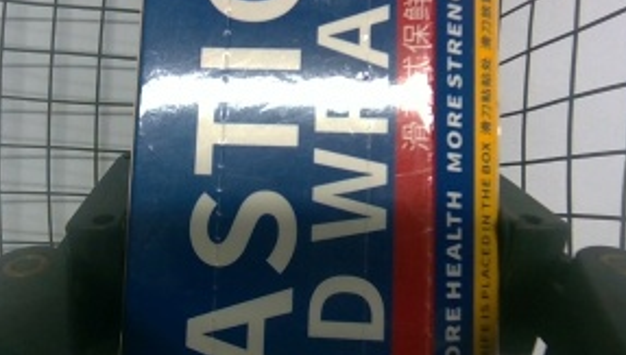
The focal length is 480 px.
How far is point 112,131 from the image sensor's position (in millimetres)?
131

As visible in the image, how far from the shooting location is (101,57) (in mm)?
131

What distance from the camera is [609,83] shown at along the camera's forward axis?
163 mm

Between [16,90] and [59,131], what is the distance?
0.017m

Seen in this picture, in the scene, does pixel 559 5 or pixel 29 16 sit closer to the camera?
pixel 29 16

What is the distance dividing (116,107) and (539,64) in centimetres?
13.0

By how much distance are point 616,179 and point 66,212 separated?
17.1 cm

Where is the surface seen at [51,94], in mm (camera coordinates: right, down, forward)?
(-75, -24, 128)

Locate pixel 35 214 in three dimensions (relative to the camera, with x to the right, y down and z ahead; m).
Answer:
(-0.079, 0.011, 0.127)

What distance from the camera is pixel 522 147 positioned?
15.7cm

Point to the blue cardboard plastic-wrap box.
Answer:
(302, 199)

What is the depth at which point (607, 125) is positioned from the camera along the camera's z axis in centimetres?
16.2

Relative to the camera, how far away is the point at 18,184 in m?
0.127

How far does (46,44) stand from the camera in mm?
129

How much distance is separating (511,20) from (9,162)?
15.7 cm

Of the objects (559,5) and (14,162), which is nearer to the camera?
(14,162)

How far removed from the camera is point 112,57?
0.131 m

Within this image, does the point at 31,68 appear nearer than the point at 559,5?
Yes
